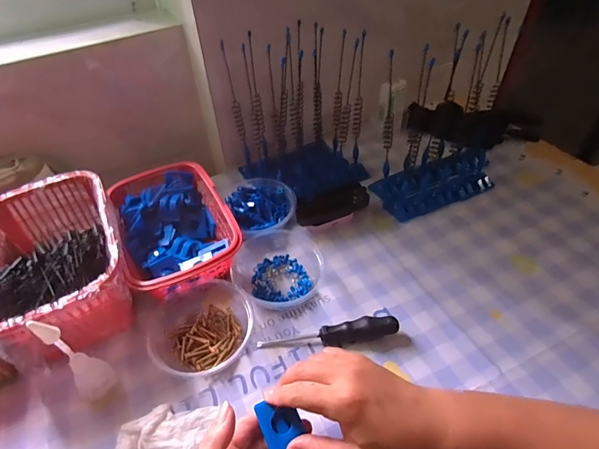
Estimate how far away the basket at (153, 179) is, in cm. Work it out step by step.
Edges: (144, 171), (186, 287)
True span parallel to the image plane ≈ 17.2 cm
Span in the image = √((186 − 144)² + (287 − 171)²) = 123 px
Focal length ≈ 360 px
Depth = focal length × true span ÷ span in the image = 360 × 17.2 ÷ 123 = 50.3 cm
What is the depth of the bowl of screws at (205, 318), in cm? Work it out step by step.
Edges: (147, 328), (254, 328)
True span parallel to the image plane ≈ 12.4 cm
Span in the image = 254 − 147 = 107 px
Depth = focal length × true span ÷ span in the image = 360 × 12.4 ÷ 107 = 41.7 cm
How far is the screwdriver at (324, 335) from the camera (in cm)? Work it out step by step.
Edges: (257, 347), (392, 315)
True span parallel to the image plane ≈ 15.8 cm
Span in the image = √((392 − 257)² + (347 − 315)²) = 139 px
Depth = focal length × true span ÷ span in the image = 360 × 15.8 ÷ 139 = 40.9 cm
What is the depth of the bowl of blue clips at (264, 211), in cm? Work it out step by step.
Edges: (236, 221), (292, 190)
True span parallel to the image plane ≈ 9.7 cm
Span in the image = √((292 − 236)² + (221 − 190)²) = 64 px
Depth = focal length × true span ÷ span in the image = 360 × 9.7 ÷ 64 = 54.6 cm
